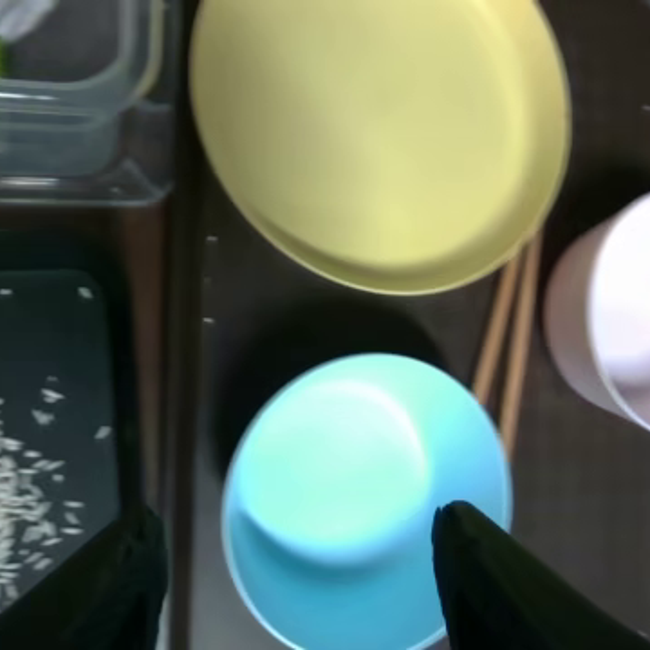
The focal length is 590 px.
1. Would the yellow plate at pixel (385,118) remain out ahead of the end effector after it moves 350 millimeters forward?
Nope
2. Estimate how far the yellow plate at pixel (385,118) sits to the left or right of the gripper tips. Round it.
4 centimeters right, approximately.
